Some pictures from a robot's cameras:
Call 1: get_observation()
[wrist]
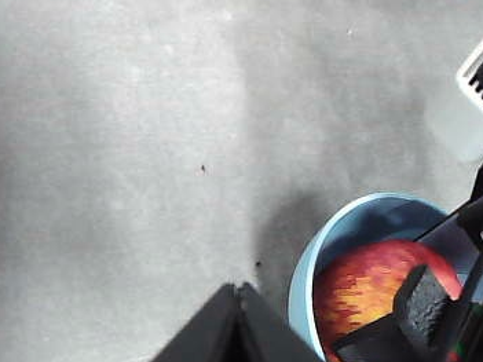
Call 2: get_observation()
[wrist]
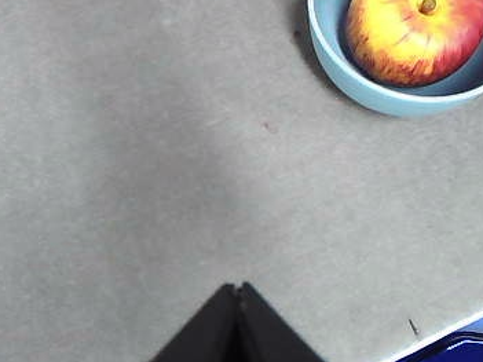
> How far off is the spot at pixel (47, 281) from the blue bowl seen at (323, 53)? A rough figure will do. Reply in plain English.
Going straight from the blue bowl seen at (323, 53) to the spot at pixel (47, 281) covers 195 millimeters.
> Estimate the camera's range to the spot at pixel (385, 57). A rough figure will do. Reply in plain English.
From the lens, the spot at pixel (385, 57) is about 340 millimeters away.
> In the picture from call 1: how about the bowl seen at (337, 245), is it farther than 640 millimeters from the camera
Nope
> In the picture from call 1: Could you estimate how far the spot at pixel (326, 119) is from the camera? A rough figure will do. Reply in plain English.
The spot at pixel (326, 119) has a depth from the camera of 393 millimeters.
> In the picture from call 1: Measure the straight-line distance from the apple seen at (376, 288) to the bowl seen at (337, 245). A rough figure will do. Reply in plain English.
The direct distance between the apple seen at (376, 288) and the bowl seen at (337, 245) works out to 40 millimeters.
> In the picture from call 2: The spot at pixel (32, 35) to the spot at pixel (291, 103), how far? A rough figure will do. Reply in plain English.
The distance from the spot at pixel (32, 35) to the spot at pixel (291, 103) is 167 millimeters.
